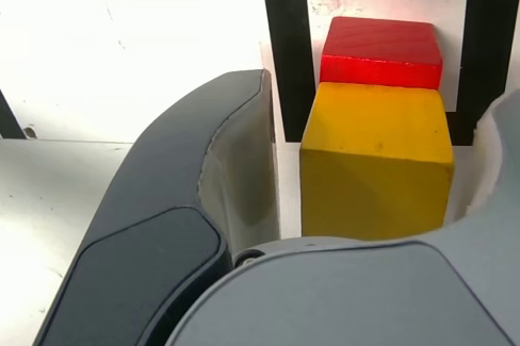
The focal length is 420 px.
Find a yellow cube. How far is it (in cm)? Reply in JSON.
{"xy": [376, 154], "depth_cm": 11.2}
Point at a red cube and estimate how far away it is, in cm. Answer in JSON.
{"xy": [371, 52], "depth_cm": 14.3}
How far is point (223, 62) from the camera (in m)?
0.199
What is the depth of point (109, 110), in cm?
23.3
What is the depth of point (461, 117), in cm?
18.4
